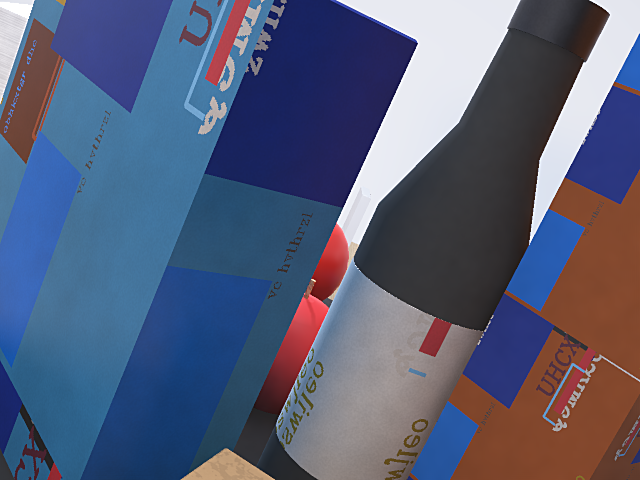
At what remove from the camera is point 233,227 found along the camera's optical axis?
0.794ft

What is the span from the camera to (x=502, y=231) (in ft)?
0.897

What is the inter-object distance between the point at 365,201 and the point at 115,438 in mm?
3083

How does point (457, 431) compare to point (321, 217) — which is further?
point (457, 431)

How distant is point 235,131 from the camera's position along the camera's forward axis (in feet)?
0.743

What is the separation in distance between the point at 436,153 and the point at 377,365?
0.078 m

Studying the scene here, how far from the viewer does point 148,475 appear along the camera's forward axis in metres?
0.269

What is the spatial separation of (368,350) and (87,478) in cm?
10.2

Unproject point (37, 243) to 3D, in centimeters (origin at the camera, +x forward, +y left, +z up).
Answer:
(30.0, 10.6, -0.1)

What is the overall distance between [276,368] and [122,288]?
14.5cm

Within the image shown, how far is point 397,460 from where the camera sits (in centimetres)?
29.1

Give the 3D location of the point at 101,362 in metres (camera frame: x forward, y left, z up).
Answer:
(0.253, 0.069, -0.039)

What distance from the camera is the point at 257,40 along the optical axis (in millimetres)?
218

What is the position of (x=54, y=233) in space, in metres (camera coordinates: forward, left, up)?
(0.291, 0.097, 0.002)

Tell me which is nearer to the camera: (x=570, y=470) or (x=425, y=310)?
(x=570, y=470)

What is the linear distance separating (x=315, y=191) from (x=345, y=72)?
0.128ft

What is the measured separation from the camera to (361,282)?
0.287 meters

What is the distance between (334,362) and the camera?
0.954ft

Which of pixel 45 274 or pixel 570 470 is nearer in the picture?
pixel 570 470

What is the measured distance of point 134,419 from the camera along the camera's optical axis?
254mm

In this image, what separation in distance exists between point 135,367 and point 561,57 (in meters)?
0.172
